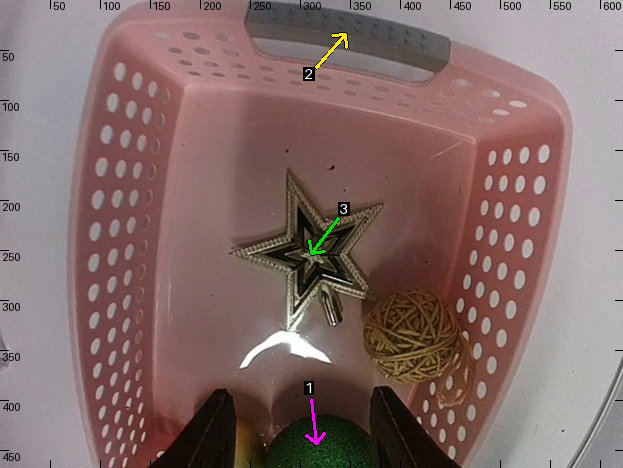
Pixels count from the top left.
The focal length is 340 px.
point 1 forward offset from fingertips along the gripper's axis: 38 mm.
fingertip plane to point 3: 112 mm.
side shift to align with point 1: 8 mm to the right.
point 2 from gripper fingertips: 127 mm.
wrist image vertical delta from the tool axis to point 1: 98 mm down.
